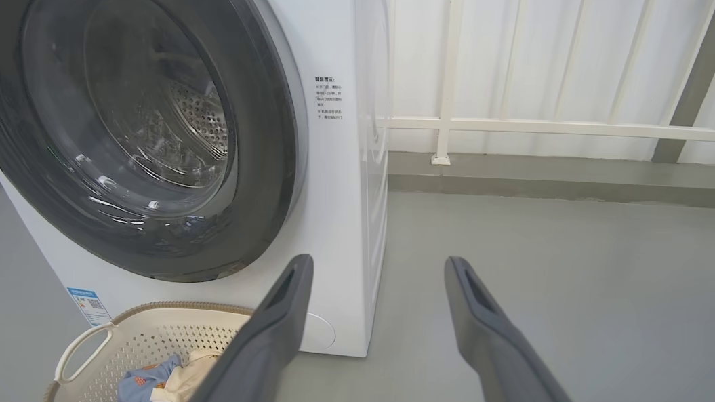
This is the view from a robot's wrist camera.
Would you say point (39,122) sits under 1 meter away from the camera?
yes
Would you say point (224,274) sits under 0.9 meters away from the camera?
yes
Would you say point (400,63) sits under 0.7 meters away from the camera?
no
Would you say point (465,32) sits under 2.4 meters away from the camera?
yes
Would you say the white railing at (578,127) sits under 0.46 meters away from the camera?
no
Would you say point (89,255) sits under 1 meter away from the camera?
yes
